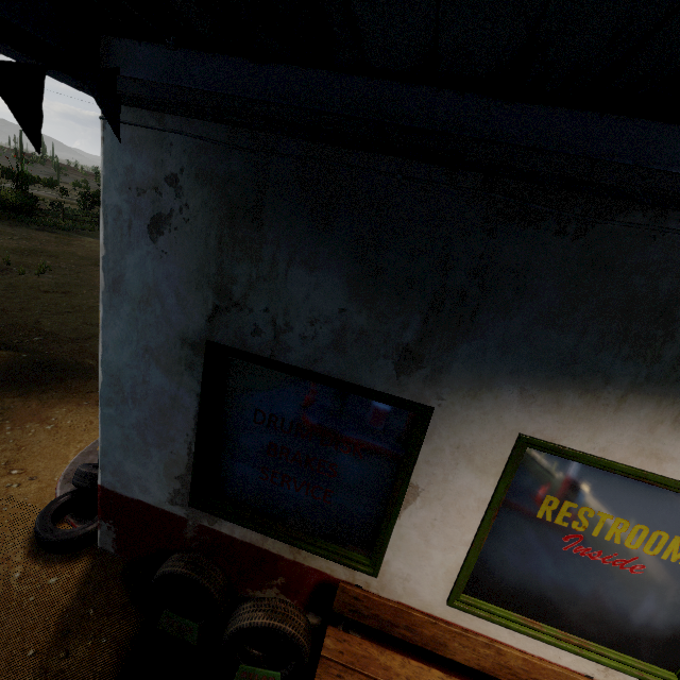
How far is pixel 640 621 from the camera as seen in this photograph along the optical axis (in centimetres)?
245

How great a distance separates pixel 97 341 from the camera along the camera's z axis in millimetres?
7812

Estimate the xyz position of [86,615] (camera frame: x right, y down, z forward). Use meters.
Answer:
(-2.20, 2.40, 2.96)

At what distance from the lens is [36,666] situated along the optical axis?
2.59m

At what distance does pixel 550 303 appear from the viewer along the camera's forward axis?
6.61ft

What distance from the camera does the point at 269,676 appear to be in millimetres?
2652

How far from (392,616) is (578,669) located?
1.46 metres

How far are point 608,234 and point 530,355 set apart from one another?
775 millimetres

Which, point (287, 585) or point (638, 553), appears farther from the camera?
point (287, 585)

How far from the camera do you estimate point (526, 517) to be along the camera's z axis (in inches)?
96.1

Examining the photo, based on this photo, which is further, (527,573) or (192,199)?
(527,573)

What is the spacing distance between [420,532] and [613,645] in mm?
1643

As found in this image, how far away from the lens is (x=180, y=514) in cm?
312

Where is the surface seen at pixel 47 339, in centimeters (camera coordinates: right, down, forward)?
(-633, -1, 735)

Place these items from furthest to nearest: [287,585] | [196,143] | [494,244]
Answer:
[287,585], [196,143], [494,244]

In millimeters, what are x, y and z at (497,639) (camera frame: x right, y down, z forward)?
(1248, 2366, 2689)

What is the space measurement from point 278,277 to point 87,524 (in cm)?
334

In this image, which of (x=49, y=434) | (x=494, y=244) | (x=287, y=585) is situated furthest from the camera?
(x=49, y=434)

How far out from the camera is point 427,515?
255cm

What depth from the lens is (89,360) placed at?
6.96 metres

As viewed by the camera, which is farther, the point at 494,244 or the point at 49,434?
the point at 49,434

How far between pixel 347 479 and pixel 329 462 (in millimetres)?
197

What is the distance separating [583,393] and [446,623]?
202cm
